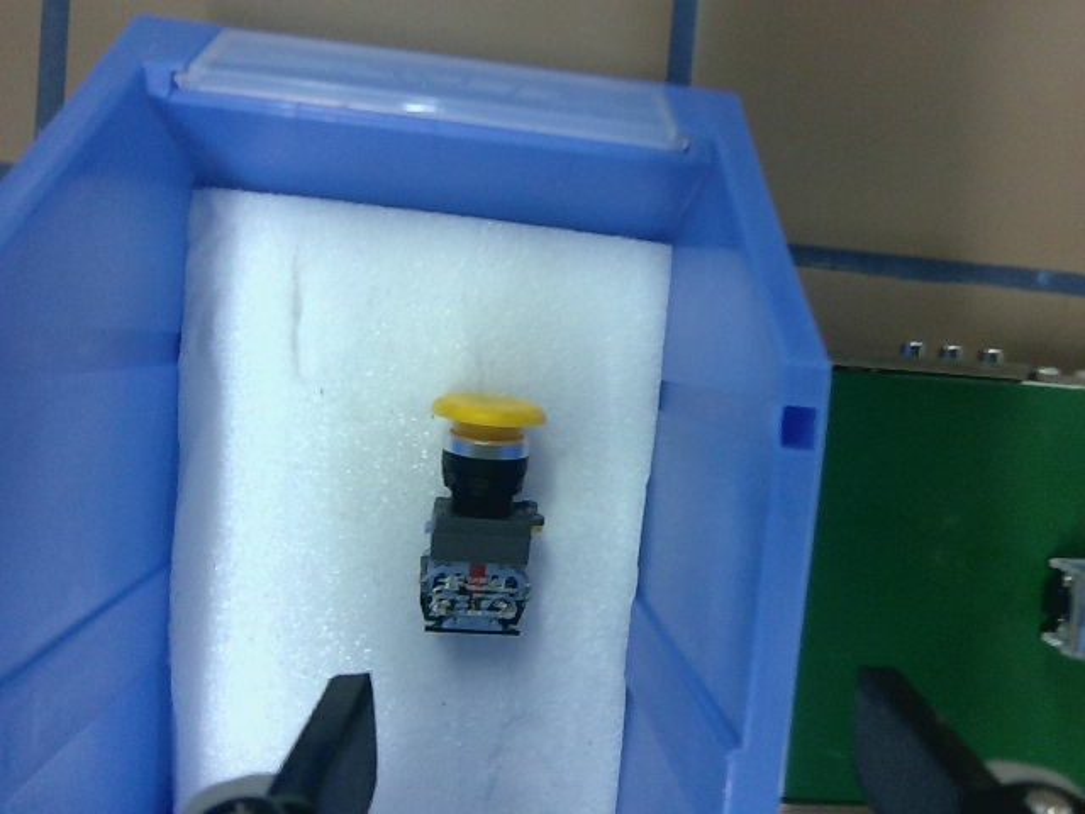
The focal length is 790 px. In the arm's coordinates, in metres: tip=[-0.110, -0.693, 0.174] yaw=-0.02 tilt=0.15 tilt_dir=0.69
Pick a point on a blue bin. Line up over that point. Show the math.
Blue bin: at (182, 111)
Going straight down, the gripper lands at: (544, 559)
Offset right in the image ≈ -0.113 m
Offset up in the image ≈ 0.151 m
Image right, in the arm's axes = (cos(yaw), sin(yaw)) = (cos(-0.02), sin(-0.02)) = (1.000, -0.020)
Image up, in the arm's axes = (-sin(yaw), cos(yaw)) = (0.020, 1.000)
Move = offset right × image right + offset up × image up = -0.113 × (1.000, -0.020) + 0.151 × (0.020, 1.000) = (-0.110, 0.153) m
Target = tip + move = (-0.110, -0.693) + (-0.110, 0.153) = (-0.220, -0.540) m
Distance to move = √((-0.110)² + 0.153²) = 0.188 m
Lined up before the move (within 0.02 m)? 0.188 ≥ 0.02, so no
